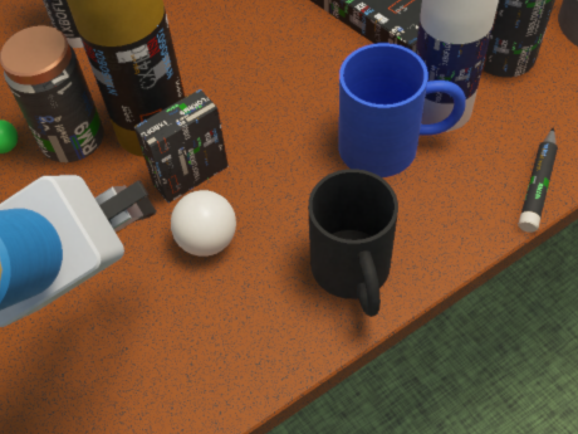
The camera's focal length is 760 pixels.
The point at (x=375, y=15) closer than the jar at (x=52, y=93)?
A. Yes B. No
B
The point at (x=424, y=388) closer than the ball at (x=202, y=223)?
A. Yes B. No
B
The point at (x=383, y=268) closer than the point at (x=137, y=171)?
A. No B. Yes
B
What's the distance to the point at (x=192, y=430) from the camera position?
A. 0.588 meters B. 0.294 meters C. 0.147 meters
A
